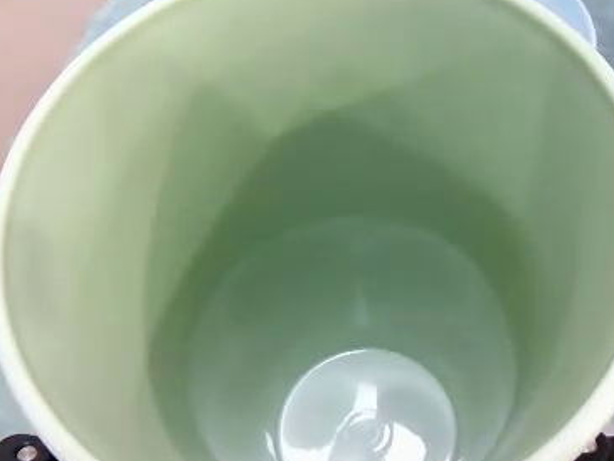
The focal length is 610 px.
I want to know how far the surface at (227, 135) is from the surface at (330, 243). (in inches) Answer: 1.8 inches
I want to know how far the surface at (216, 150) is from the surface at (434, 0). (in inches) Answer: 2.1 inches
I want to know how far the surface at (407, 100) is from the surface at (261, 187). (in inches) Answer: 1.6 inches
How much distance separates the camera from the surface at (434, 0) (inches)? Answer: 4.0 inches
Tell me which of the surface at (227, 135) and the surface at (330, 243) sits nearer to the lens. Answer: the surface at (227, 135)
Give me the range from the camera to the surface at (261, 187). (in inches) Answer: 5.5 inches
